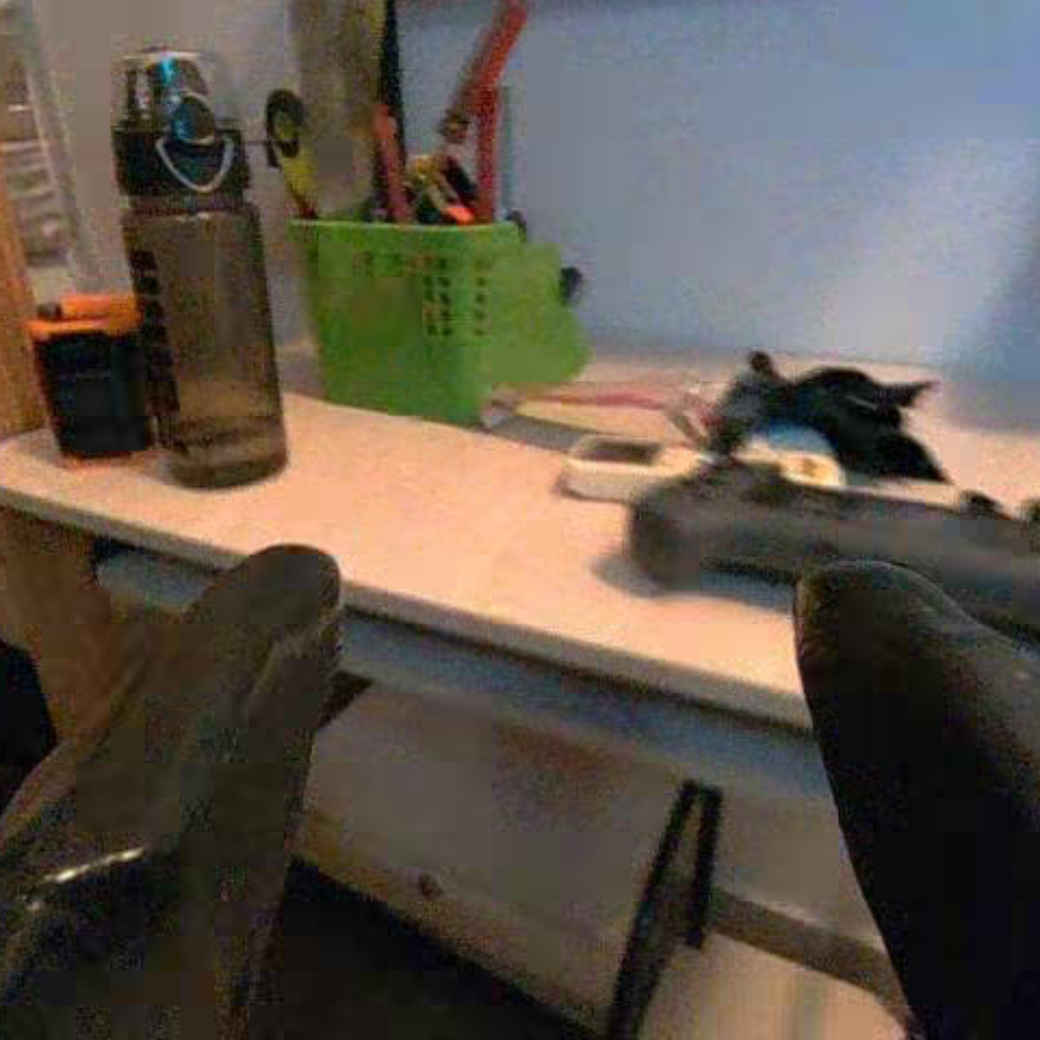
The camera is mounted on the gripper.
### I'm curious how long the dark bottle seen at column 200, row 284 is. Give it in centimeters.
22.7 centimeters

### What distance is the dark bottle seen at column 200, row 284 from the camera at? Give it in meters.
0.467 meters

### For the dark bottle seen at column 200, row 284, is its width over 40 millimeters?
Yep

